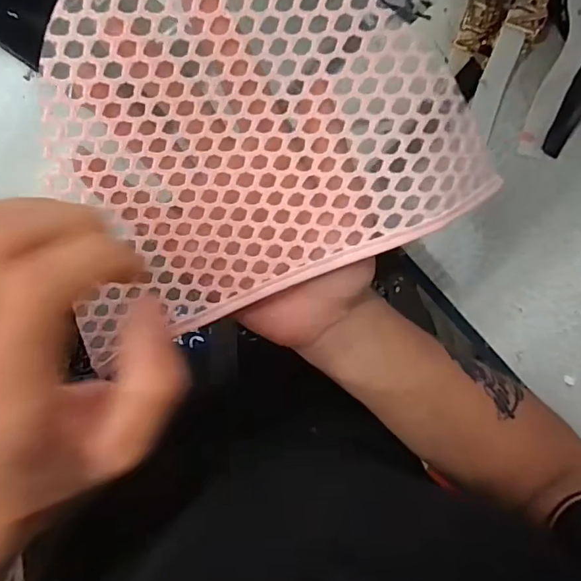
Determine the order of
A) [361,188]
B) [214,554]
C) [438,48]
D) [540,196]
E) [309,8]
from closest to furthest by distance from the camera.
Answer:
[309,8] → [361,188] → [214,554] → [438,48] → [540,196]

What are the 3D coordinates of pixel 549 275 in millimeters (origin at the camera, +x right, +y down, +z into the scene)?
(194, -16, 398)

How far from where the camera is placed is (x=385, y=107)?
0.647 feet

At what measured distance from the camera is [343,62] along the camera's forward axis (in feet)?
0.622

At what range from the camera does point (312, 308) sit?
0.242m

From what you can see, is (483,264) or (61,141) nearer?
(61,141)

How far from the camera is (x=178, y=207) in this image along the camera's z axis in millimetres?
213

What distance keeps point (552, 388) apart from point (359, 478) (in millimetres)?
180

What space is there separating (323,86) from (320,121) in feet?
0.048

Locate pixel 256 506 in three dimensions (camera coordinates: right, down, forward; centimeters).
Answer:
(-2.5, 13.5, 32.8)

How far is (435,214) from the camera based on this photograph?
21.4 centimetres

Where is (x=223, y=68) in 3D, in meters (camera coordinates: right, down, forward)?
(-0.027, -0.092, 0.182)

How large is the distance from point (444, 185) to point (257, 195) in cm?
8.1

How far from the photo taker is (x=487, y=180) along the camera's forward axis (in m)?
0.225

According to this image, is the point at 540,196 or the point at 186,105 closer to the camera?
the point at 186,105

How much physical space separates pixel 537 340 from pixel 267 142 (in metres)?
0.301

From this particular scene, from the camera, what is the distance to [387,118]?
0.199 m

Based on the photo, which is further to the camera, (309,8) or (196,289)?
(196,289)

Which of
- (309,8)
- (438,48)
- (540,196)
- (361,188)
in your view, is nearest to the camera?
(309,8)

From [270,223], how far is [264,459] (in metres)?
0.218

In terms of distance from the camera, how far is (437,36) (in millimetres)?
315

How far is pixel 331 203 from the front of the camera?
0.215 metres

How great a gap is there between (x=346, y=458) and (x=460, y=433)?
9.0 centimetres
